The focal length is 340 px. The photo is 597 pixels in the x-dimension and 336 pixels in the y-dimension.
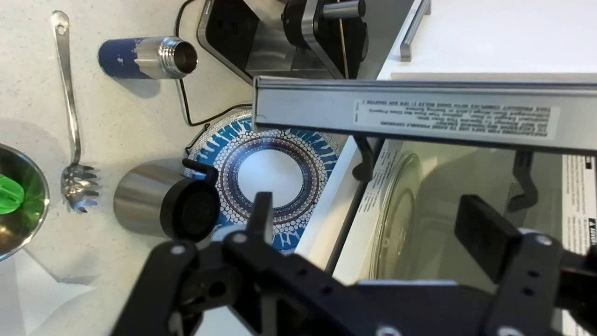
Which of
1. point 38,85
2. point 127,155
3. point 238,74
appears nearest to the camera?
point 38,85

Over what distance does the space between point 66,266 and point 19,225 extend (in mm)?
170

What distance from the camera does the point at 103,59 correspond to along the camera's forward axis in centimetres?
64.6

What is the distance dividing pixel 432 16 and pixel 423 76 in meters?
0.20

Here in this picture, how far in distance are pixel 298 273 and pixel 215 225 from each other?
2.463ft

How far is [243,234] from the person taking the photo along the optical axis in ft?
0.39

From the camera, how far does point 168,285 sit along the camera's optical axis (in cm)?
9.1

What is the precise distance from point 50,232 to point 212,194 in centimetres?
29.1

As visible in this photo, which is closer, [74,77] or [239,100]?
[74,77]

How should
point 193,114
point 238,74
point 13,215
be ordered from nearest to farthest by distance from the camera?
1. point 13,215
2. point 193,114
3. point 238,74

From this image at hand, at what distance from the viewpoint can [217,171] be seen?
2.456ft

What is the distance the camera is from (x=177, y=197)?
0.64 metres

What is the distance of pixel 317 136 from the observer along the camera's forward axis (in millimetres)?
974

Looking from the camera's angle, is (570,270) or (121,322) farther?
(570,270)

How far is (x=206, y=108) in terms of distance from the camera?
907mm

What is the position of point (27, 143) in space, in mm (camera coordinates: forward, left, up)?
(568, 453, 44)

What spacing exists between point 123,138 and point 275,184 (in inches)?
14.36

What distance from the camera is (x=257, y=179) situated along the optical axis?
2.900ft

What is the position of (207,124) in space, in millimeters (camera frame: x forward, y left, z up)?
(900, 245, 117)

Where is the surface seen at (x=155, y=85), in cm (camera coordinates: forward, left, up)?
(76.6, 32.7, 18.8)

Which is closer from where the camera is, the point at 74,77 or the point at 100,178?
the point at 74,77

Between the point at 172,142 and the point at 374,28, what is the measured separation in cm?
83.8

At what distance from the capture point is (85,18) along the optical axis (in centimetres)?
62.3
